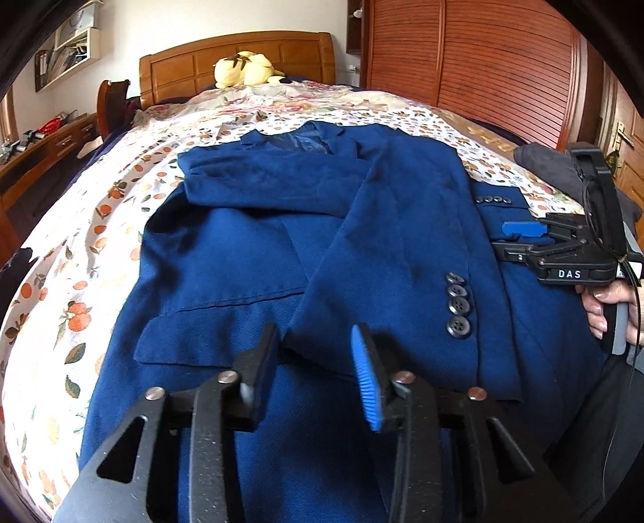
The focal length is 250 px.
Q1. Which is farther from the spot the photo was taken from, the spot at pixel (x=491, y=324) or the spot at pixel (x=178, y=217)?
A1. The spot at pixel (x=178, y=217) is farther.

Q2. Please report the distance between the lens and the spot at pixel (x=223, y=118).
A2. I'd say 26.2 inches.

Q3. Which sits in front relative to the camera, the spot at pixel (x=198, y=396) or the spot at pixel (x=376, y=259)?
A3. I'd say the spot at pixel (x=198, y=396).

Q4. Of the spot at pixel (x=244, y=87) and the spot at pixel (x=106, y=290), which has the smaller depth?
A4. I'd say the spot at pixel (x=106, y=290).

